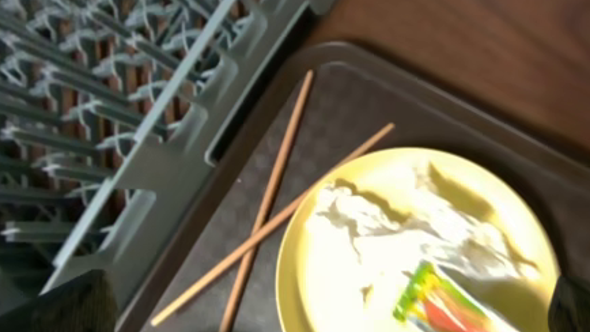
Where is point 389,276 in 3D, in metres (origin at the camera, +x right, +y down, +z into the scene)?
(0.067, 0.078, 0.309)

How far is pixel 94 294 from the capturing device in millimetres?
96

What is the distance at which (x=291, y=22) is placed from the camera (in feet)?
1.12

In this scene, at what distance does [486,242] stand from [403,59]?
0.15 meters

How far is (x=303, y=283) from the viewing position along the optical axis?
1.091ft

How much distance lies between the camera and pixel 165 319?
371 mm

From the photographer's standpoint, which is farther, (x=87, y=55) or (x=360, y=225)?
(x=87, y=55)

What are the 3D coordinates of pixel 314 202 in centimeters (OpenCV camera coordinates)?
(1.5, 2.6, 32.8)

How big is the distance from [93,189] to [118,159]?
0.03 metres

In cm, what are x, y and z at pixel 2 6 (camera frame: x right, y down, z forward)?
(-30.8, -16.9, 47.8)

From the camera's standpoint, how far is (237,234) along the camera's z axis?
1.190 feet

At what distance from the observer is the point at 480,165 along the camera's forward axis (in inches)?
12.12

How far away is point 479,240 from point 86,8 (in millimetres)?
411

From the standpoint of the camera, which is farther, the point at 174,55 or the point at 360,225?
the point at 174,55

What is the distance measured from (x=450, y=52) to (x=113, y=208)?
0.29 meters

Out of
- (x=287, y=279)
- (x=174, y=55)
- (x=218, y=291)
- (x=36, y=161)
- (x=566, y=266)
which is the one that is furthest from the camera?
(x=36, y=161)

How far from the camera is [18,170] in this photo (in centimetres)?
42.0

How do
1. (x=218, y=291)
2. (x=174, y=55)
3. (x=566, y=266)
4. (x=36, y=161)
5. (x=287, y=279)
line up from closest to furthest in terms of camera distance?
1. (x=566, y=266)
2. (x=287, y=279)
3. (x=218, y=291)
4. (x=174, y=55)
5. (x=36, y=161)

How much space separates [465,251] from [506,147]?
82 mm

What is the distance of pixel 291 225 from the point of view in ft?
1.07

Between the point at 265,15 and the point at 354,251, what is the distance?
18.1 cm

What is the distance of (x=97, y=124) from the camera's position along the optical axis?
0.41m

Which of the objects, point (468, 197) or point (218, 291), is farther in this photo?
point (218, 291)
